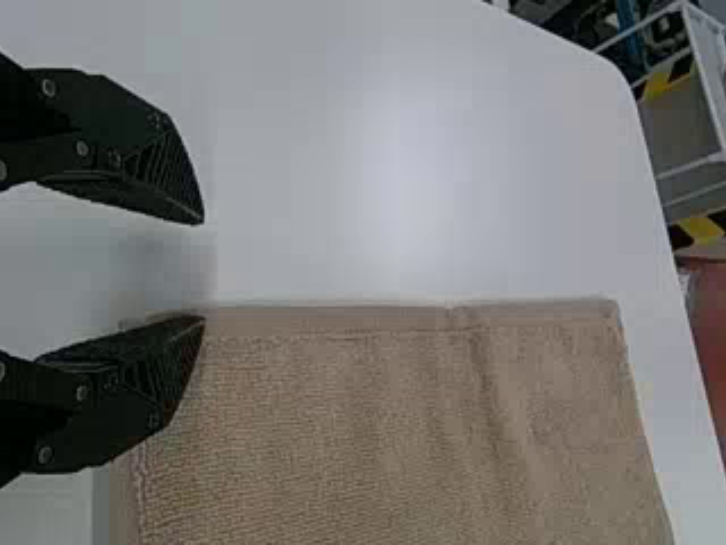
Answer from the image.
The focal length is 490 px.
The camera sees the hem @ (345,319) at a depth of 10 inches.
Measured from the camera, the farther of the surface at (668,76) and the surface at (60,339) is the surface at (668,76).
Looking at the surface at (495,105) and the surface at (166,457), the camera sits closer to the surface at (166,457).
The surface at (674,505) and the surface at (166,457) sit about 14 inches from each other.
